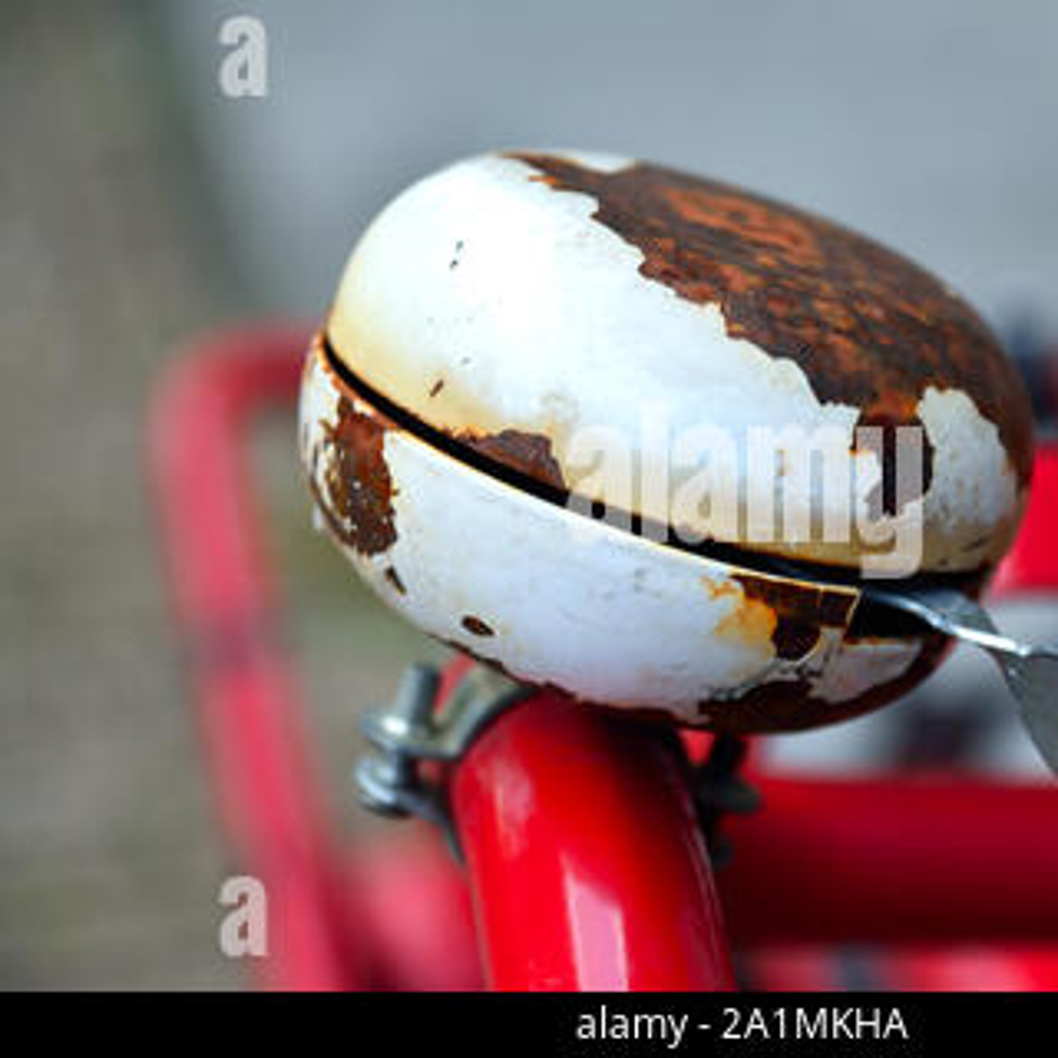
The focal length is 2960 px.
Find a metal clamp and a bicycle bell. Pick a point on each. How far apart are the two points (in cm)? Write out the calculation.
Metal clamp: pixel (428, 742), depth: about 29.5 cm
Bicycle bell: pixel (686, 411), depth: about 25.5 cm
Gap in the image plane: about 4.1 cm
Depth gap = 29.5 - 25.5 = 4.0 cm
Straight-line distance = sqrt(gap in the image plane^2 + depth gap^2) = sqrt(4.1^2 + 4.0^2) = 5.7 cm
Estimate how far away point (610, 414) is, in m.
0.255
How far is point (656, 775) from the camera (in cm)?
29.0
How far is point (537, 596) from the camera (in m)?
0.261
